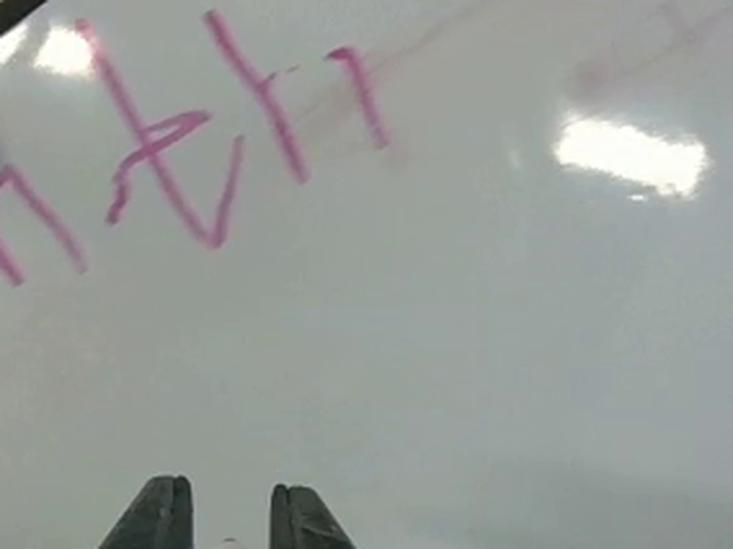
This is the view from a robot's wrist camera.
<question>Distance of the spot at (514, 547) from the lens in millimeters? Just the number.</question>
<answer>250</answer>
<question>In this picture, how far from the camera is the spot at (109, 398) in millimeters? Just the number.</question>
<answer>250</answer>
<question>The spot at (153, 158) closer than 140 millimeters to the lens? (yes/no)</question>
<answer>No</answer>
<question>From where this photo was taken, how far away is the spot at (695, 163) in millimeters? Just the number.</question>
<answer>241</answer>
<question>Measure the straight-line distance from the spot at (109, 398) to the spot at (514, 547). (Unit: millimeters) Just the number.</question>
<answer>97</answer>
<question>What's the distance to the spot at (594, 346) from the camera position in millimeters? Just the number.</question>
<answer>247</answer>
<question>Let me know the depth of the spot at (323, 315). (Unit: millimeters) Just the number.</question>
<answer>248</answer>
